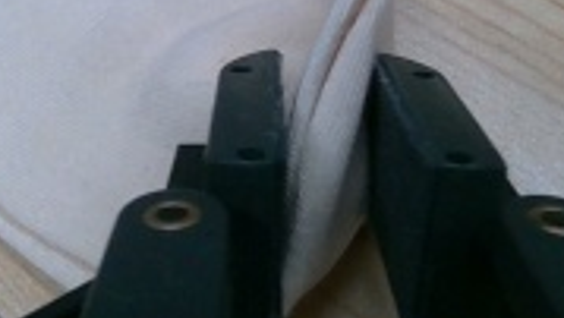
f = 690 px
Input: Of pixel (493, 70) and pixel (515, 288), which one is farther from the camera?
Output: Pixel (493, 70).
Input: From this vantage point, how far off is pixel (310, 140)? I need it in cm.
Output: About 9.3 cm.
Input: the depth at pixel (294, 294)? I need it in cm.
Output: It's 9.0 cm away.
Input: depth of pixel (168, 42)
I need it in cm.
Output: Close to 11.8 cm.
